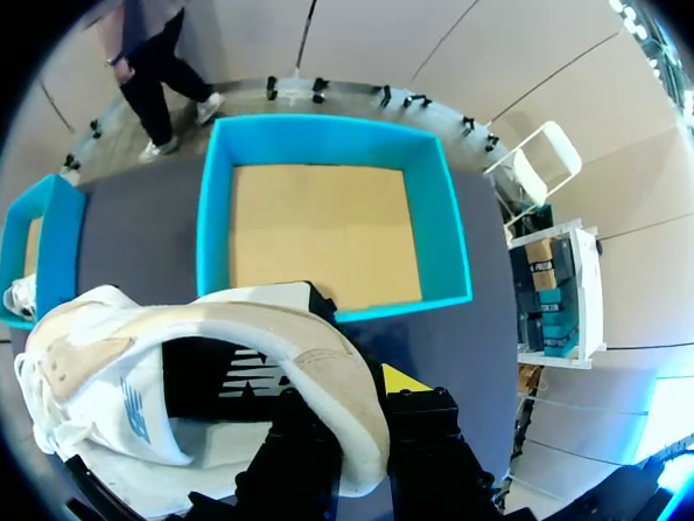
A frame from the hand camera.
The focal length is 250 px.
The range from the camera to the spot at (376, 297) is 44.2 cm.
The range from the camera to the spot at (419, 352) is 44.7 cm.
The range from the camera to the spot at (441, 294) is 40.5 cm.
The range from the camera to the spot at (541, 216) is 155.4 cm.
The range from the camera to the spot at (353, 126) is 35.7 cm.
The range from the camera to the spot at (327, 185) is 45.8 cm.
